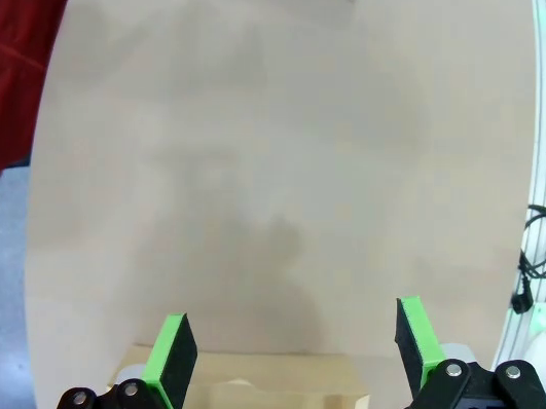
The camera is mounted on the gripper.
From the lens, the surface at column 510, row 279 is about 0.410 meters away.
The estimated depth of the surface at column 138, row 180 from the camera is 0.363 meters.
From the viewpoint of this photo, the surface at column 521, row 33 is 0.390 meters away.
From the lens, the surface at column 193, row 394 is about 0.380 meters away.
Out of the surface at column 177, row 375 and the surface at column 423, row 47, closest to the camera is the surface at column 177, row 375.
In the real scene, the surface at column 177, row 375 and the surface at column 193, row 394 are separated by 0.312 meters, point to point.
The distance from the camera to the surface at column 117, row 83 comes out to 0.354 meters.
